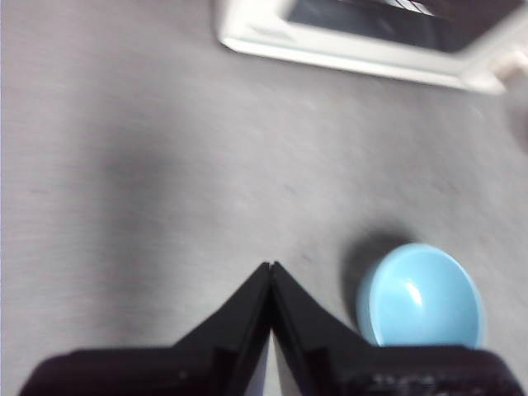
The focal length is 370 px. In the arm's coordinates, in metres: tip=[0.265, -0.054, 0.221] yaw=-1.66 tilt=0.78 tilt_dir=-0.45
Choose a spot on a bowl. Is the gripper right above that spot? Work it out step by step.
Bowl: pixel (421, 299)
Where the gripper would land: (187, 320)
Error right in the image ~ 0.237 m
Error up in the image ~ 0.023 m
Image right, in the arm's axes = (cos(yaw), sin(yaw)) = (cos(-1.66), sin(-1.66)) = (-0.089, -0.996)
Image up, in the arm's axes = (-sin(yaw), cos(yaw)) = (0.996, -0.089)
Move = error right * image right + error up * image up = 0.237 * (-0.089, -0.996) + 0.023 * (0.996, -0.089) = (0.002, -0.238) m
Goal = tip + move = (0.265, -0.054) + (0.002, -0.238) = (0.267, -0.292) m
Distance to move = sqrt(0.002**2 + (-0.238)**2) = 0.238 m
Lined up (within 0.02 m)? 0.238 >= 0.02, so no
